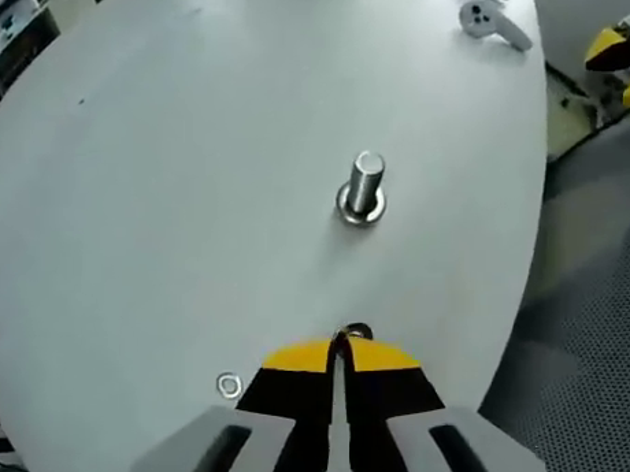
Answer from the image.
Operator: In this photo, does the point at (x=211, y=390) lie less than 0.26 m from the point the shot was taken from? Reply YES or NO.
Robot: YES
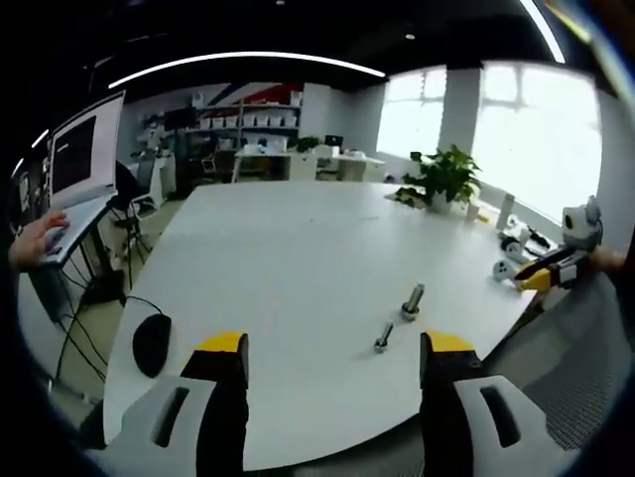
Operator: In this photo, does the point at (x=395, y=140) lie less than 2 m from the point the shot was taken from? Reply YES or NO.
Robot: NO
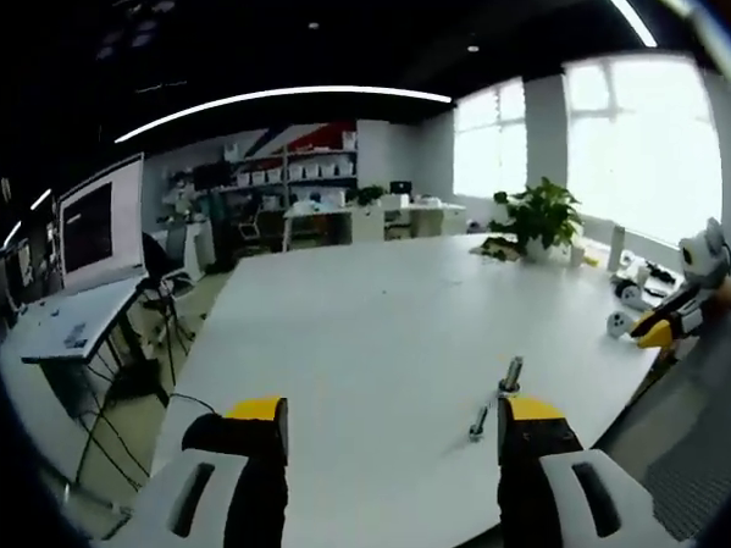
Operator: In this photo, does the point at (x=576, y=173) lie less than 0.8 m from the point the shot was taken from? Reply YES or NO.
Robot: NO
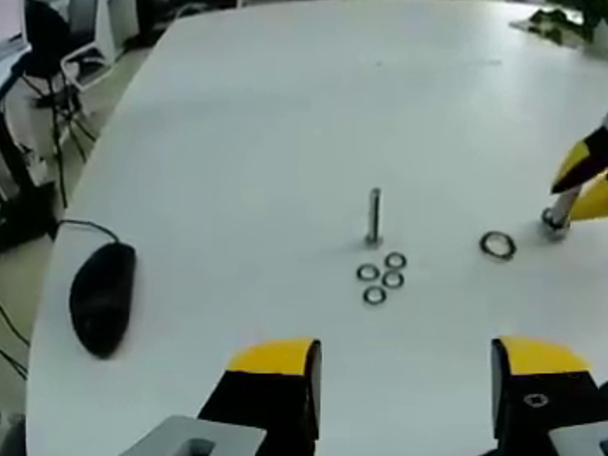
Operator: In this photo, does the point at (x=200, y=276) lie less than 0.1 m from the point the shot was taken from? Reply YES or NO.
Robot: NO
